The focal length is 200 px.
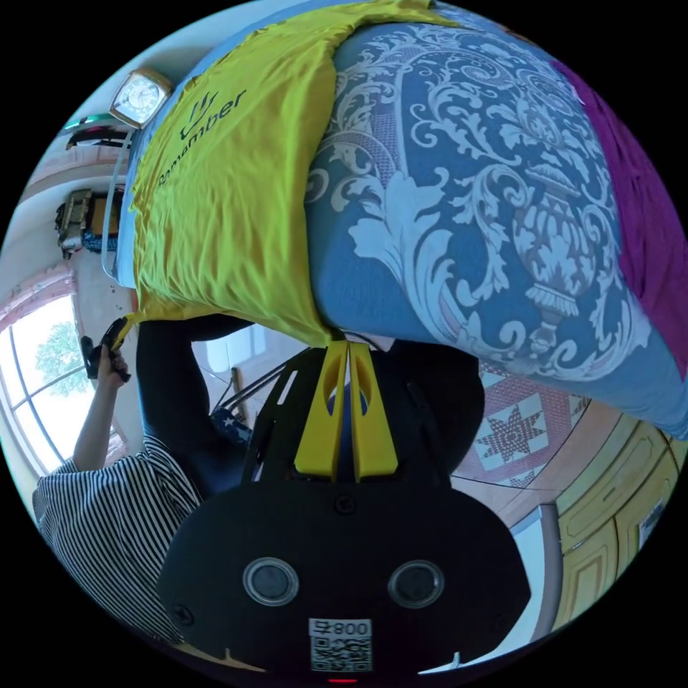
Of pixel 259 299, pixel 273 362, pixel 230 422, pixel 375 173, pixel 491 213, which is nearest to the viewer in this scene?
pixel 491 213

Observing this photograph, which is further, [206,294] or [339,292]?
[206,294]

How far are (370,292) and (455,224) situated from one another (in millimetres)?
95

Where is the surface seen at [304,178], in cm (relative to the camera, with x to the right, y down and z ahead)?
(-4.2, -17.4, 15.8)

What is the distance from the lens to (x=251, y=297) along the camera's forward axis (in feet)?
0.800

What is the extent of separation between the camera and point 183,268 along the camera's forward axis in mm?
290

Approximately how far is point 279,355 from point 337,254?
3.977 ft

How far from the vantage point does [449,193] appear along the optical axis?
4.92 inches

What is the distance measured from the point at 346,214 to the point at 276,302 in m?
0.125

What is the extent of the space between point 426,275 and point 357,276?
62mm

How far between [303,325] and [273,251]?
9.4 cm

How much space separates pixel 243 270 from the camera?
0.740 ft

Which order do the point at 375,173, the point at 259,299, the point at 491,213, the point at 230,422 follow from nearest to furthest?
the point at 491,213, the point at 375,173, the point at 259,299, the point at 230,422

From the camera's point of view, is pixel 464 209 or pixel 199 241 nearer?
pixel 464 209

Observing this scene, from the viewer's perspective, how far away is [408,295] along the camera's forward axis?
6.46 inches

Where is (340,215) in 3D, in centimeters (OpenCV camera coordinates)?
(-0.6, -12.8, 16.7)

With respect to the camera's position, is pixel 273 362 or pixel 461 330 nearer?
pixel 461 330

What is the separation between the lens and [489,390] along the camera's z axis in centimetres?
84.4

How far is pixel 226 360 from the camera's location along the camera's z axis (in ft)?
5.332

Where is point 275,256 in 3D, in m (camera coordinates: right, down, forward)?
(-0.076, -0.099, 0.194)

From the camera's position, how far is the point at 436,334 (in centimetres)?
17.1

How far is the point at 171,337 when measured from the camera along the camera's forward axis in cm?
47.7

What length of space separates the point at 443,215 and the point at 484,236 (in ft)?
0.122
